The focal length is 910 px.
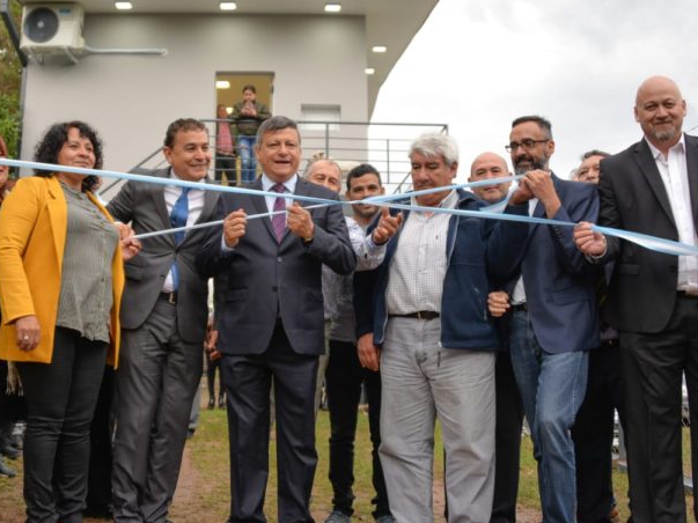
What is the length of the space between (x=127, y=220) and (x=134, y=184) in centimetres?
22

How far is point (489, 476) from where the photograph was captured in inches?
186

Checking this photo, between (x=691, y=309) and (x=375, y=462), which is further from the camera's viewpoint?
(x=375, y=462)

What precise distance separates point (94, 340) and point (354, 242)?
1.49m

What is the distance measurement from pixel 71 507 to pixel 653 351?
114 inches

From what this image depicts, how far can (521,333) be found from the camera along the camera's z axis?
4802mm

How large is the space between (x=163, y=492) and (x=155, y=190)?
1.71 metres

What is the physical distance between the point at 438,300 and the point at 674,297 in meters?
1.22

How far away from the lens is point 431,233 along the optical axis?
5.01 metres

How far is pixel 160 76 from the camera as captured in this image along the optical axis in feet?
58.4

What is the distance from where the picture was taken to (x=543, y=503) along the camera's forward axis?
4.63 meters

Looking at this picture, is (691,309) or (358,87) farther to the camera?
(358,87)

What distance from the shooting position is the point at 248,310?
15.6ft

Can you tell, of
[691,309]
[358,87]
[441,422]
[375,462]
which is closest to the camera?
[691,309]

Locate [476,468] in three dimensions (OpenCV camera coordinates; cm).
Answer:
(65, 106, 471)

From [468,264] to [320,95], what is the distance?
43.8 feet

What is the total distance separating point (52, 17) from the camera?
1732cm

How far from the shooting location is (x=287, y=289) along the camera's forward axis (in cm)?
477

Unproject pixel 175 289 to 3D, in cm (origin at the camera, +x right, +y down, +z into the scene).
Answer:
(-97, 16, 506)

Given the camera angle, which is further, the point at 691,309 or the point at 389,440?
the point at 389,440

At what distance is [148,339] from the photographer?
4957mm

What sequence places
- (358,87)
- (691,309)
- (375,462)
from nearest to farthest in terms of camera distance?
(691,309), (375,462), (358,87)

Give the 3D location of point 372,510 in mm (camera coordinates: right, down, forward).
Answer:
(153, 1656, 6090)
